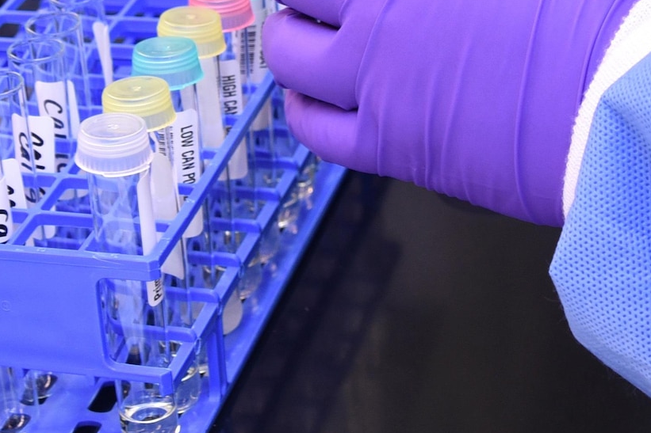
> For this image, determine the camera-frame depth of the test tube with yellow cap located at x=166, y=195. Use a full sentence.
Measured from the camera, the test tube with yellow cap located at x=166, y=195 is 69.1 centimeters away.
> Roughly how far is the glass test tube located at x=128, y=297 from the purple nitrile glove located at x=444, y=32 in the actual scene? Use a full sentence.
The glass test tube located at x=128, y=297 and the purple nitrile glove located at x=444, y=32 are 12.3 centimeters apart.
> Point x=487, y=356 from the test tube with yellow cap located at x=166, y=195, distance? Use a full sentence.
The actual distance between point x=487, y=356 and the test tube with yellow cap located at x=166, y=195 is close to 11.4 centimeters.
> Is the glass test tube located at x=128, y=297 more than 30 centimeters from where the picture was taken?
yes
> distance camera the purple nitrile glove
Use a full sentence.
Judging by eye, the purple nitrile glove is 65.8 centimeters from the camera.
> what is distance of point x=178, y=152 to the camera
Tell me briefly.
The depth of point x=178, y=152 is 69.4 centimeters.
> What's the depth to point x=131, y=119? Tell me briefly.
The camera is separated from point x=131, y=119 by 66.1 centimeters.
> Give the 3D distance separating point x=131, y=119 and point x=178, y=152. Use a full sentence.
The segment joining point x=131, y=119 and point x=178, y=152 has a length of 3.7 centimeters.
